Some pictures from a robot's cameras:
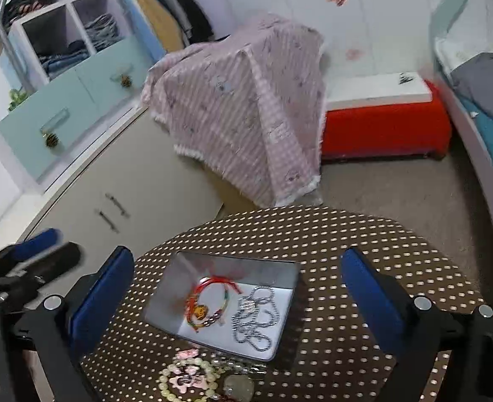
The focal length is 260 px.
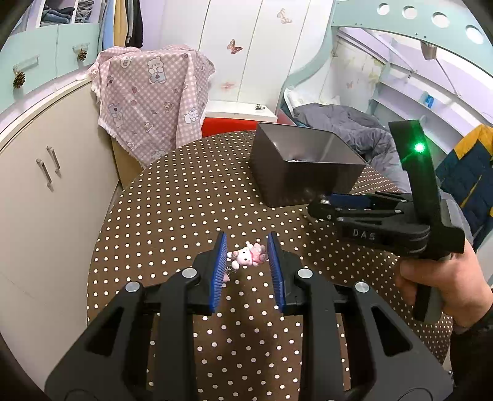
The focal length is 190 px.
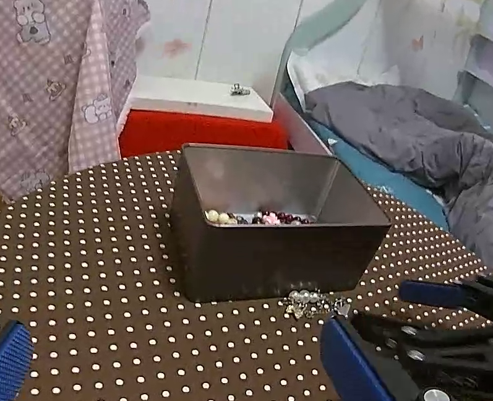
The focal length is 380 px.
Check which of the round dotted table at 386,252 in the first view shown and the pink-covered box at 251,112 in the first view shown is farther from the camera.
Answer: Of the two, the round dotted table at 386,252 in the first view shown and the pink-covered box at 251,112 in the first view shown, the farther is the pink-covered box.
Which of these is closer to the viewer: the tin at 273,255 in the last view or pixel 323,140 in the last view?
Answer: Of the tin at 273,255 in the last view and pixel 323,140 in the last view, the one in front from the camera's view is the tin at 273,255 in the last view.
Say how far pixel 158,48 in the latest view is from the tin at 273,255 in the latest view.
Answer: The 3D distance between pixel 158,48 in the latest view and the tin at 273,255 in the latest view comes to 150.4 centimetres.
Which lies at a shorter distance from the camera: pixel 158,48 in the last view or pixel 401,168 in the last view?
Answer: Looking at pixel 158,48 in the last view and pixel 401,168 in the last view, what sits nearer the lens is pixel 401,168 in the last view.
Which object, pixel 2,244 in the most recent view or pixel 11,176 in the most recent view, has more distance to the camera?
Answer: Between pixel 11,176 in the most recent view and pixel 2,244 in the most recent view, the one that lies farther from the camera is pixel 11,176 in the most recent view.
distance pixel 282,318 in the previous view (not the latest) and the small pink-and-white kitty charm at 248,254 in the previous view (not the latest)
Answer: The vector from pixel 282,318 in the previous view (not the latest) to the small pink-and-white kitty charm at 248,254 in the previous view (not the latest) has a length of 7.0 centimetres.
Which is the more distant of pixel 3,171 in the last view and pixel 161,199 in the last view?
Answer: Between pixel 3,171 in the last view and pixel 161,199 in the last view, the one lying at greater depth is pixel 3,171 in the last view.
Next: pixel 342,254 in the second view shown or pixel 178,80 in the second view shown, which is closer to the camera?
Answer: Between pixel 342,254 in the second view shown and pixel 178,80 in the second view shown, the one closer to the camera is pixel 342,254 in the second view shown.
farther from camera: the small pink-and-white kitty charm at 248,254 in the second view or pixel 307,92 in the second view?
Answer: Comparing the small pink-and-white kitty charm at 248,254 in the second view with pixel 307,92 in the second view, the object at greater depth is pixel 307,92 in the second view.
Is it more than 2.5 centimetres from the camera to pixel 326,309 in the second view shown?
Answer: Yes
